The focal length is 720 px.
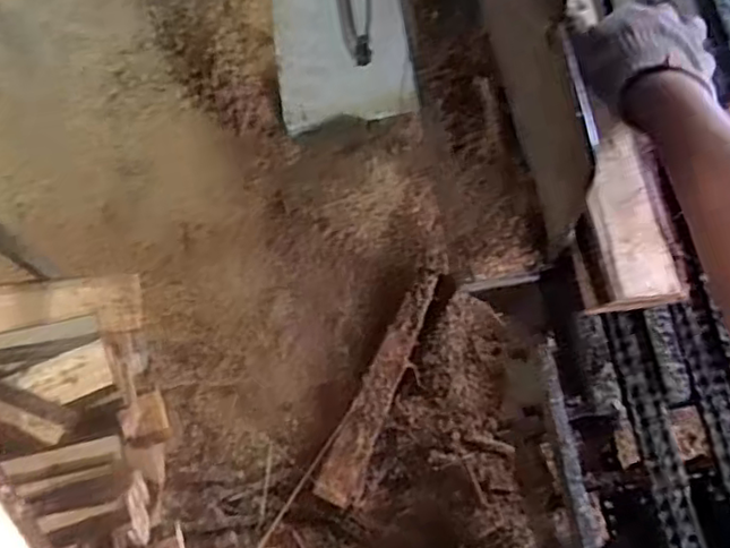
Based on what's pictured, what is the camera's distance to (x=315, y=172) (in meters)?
1.544

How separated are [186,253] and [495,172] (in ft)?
3.400

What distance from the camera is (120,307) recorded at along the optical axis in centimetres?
101.6

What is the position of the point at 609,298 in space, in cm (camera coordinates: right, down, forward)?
(18.6, 1.9, 55.1)

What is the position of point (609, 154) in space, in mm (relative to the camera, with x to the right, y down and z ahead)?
(196, -96, 579)

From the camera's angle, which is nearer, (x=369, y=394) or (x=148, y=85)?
(x=369, y=394)

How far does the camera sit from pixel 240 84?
1.558 metres

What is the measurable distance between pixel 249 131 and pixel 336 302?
429mm

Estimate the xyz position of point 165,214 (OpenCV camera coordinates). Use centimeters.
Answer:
(-42.4, -12.7, 153.6)

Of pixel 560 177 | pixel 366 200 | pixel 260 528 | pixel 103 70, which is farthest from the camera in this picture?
pixel 103 70

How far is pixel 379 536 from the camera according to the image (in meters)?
1.324

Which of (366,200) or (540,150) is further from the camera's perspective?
(366,200)

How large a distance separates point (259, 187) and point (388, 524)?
738 mm

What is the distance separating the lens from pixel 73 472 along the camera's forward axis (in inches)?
31.73

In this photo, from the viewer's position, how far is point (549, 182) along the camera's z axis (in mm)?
560

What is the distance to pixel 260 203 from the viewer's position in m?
1.551

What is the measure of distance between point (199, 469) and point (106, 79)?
0.900 metres

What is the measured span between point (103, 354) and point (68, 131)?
2.890 ft

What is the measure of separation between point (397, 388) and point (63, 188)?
0.863 metres

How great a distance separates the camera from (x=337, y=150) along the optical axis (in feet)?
5.045

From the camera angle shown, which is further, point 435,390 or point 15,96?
point 15,96

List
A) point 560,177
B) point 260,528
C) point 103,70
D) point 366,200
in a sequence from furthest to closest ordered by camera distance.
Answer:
point 103,70 → point 366,200 → point 260,528 → point 560,177

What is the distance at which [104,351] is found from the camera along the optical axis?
0.929m
